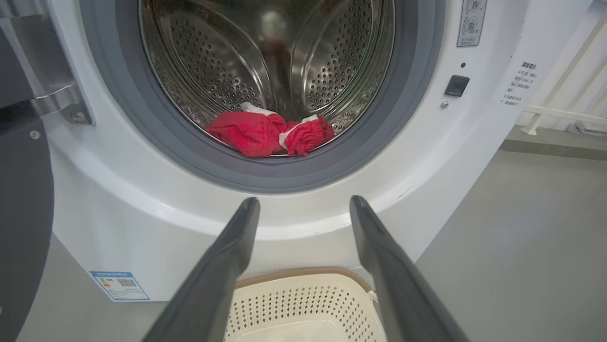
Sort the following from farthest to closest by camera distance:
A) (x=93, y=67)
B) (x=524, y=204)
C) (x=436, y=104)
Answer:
(x=524, y=204), (x=436, y=104), (x=93, y=67)

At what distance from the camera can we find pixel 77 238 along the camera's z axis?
1.032 feet

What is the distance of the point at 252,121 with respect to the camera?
337 millimetres

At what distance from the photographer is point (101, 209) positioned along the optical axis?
28.4 cm

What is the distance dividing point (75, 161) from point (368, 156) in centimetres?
34.0

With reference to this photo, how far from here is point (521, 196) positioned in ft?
2.794

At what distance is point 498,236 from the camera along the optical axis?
689 millimetres

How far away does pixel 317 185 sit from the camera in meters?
0.320

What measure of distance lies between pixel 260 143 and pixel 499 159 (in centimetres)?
120.5

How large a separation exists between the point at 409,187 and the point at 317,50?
362mm

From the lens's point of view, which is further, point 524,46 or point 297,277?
point 297,277

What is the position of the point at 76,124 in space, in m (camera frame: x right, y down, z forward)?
(-0.237, -0.044, 0.228)

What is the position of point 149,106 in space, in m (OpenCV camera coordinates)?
(-0.159, -0.062, 0.233)

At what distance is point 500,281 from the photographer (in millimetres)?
568

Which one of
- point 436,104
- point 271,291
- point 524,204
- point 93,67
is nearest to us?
point 93,67

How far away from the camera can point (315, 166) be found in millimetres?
316

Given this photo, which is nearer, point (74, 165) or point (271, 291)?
point (74, 165)

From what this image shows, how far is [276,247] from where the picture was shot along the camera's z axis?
1.200 ft

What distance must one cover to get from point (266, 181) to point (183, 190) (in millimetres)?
108

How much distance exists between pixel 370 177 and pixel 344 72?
320 millimetres

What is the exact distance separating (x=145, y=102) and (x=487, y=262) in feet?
2.733

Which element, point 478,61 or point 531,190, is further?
point 531,190

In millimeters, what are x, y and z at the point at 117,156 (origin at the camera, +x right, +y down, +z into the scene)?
(-214, -12, 258)
